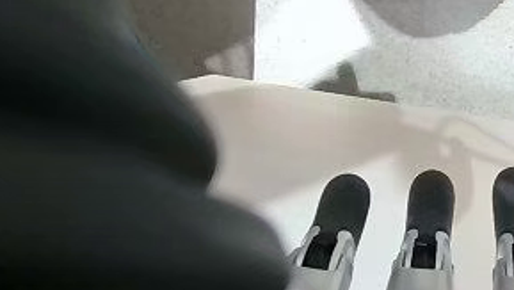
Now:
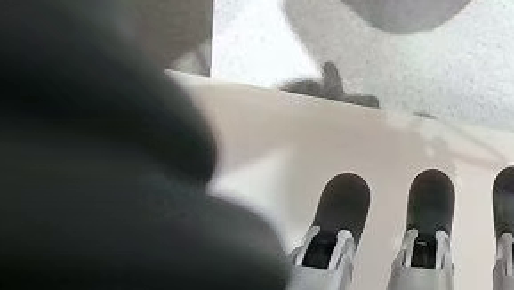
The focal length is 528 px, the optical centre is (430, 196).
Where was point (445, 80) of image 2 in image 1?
[486, 76]
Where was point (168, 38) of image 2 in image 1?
[211, 42]
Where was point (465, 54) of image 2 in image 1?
[505, 48]
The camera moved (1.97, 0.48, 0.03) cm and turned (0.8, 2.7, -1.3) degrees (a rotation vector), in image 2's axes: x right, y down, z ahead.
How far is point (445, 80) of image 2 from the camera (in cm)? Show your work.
In image 1: (486, 76)
Lens distortion: small
Without the rotation = (486, 76) rotated by (-0.8, -2.7, 1.3) degrees = (463, 85)
Shift in x = 463 − 445 = 18 px
Pixels from centre = 463 − 430 = 33 px
Depth = (focal length × move right − pixels from centre × move ahead) ÷ shift = (528 × 1.97 − 33 × 0.03) ÷ 18 = (1040.16 − 0.99) ÷ 18 = 1039.17 ÷ 18 = 57.7 cm
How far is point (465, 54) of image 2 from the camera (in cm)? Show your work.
In image 1: (505, 48)
Lens distortion: small
Without the rotation = (505, 48) rotated by (-0.8, -2.7, 1.3) degrees = (483, 58)
Shift in x = 483 − 465 = 18 px
Pixels from centre = 483 − 430 = 53 px
Depth = (focal length × move right − pixels from centre × move ahead) ÷ shift = (528 × 1.97 − 53 × 0.03) ÷ 18 = (1040.16 − 1.59) ÷ 18 = 1038.57 ÷ 18 = 57.7 cm
